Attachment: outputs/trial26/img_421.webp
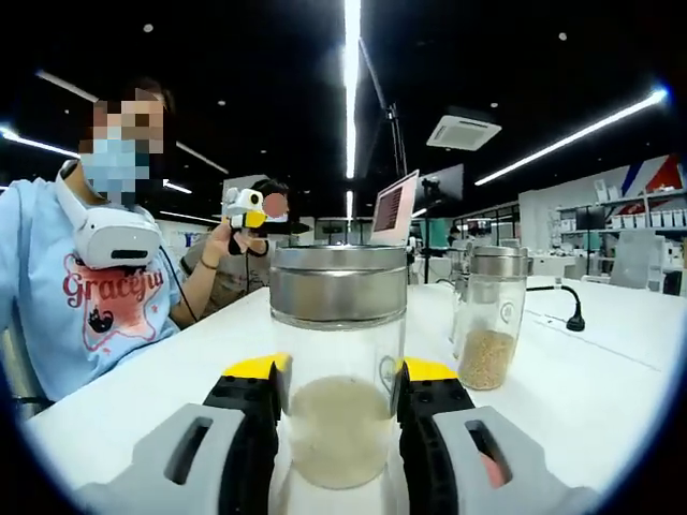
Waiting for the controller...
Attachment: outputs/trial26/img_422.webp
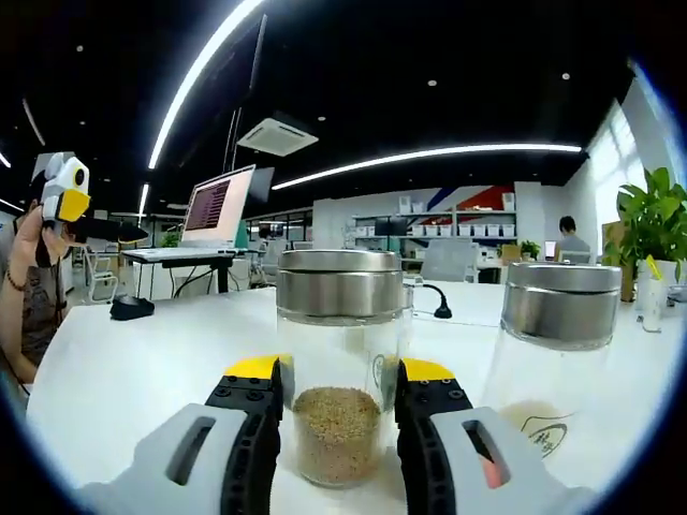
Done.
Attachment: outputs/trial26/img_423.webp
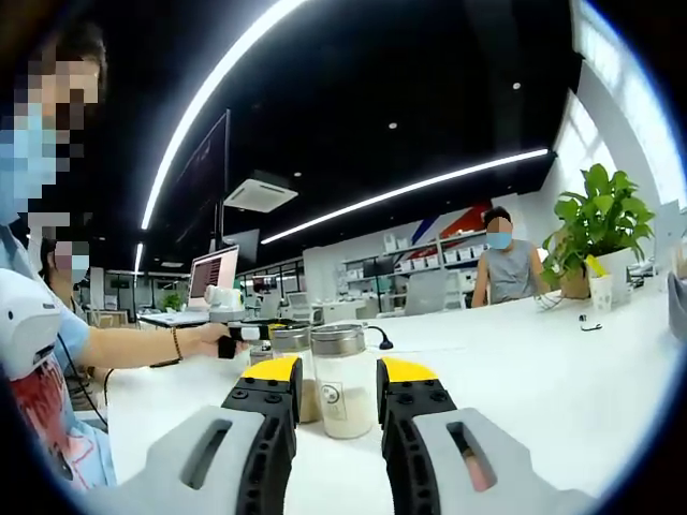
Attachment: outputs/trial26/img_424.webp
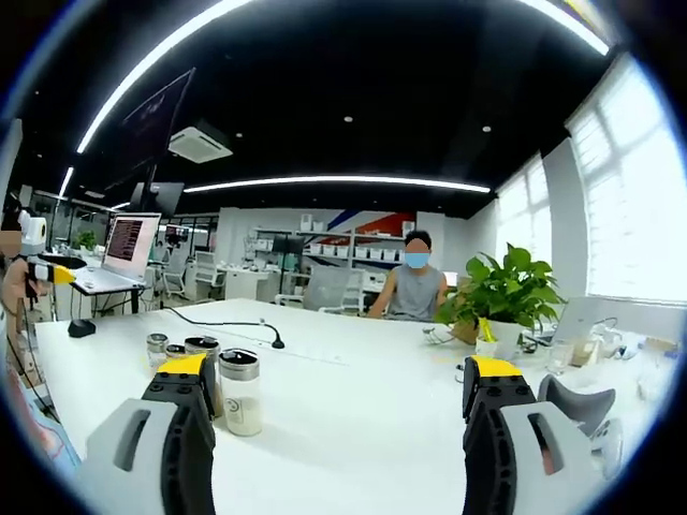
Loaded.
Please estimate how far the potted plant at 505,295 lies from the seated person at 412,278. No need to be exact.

Roughly 1193 mm

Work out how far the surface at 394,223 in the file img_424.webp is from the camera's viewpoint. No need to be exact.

Roughly 5390 mm

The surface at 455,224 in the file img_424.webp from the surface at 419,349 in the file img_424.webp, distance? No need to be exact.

Roughly 5174 mm

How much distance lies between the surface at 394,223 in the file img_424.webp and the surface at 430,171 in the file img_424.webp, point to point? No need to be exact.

Roughly 2020 mm

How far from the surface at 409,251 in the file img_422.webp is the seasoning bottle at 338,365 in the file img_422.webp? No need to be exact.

Roughly 5594 mm

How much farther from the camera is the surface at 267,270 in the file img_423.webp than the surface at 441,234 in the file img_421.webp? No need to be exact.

3497 mm

